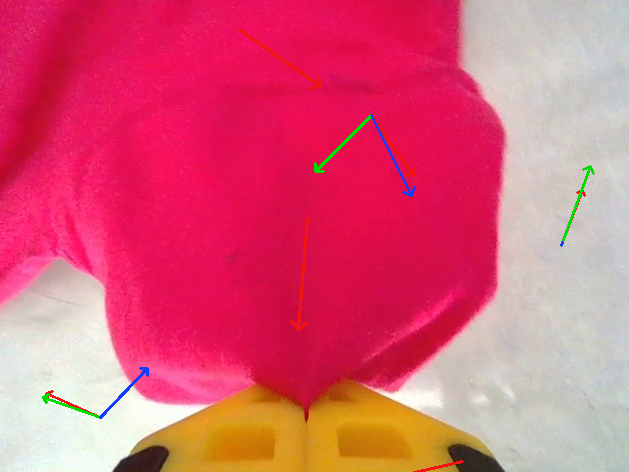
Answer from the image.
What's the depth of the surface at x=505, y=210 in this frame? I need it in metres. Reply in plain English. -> It's 0.248 metres away.
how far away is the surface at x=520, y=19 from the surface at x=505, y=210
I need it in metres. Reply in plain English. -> It comes to 0.102 metres.
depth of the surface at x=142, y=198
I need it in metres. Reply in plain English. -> Roughly 0.214 metres from the viewpoint.
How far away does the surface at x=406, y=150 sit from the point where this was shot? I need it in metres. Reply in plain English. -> 0.205 metres or so.
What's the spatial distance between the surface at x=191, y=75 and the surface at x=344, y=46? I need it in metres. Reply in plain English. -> My estimate is 0.082 metres.
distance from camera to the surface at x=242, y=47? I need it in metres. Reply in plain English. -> Roughly 0.234 metres from the viewpoint.
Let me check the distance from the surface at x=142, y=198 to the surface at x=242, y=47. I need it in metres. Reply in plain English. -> I get 0.096 metres.
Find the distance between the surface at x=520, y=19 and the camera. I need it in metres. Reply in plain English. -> The camera is 0.238 metres from the surface at x=520, y=19.
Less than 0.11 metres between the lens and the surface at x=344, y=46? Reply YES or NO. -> NO
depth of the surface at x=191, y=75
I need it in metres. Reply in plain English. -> Estimated at 0.235 metres.
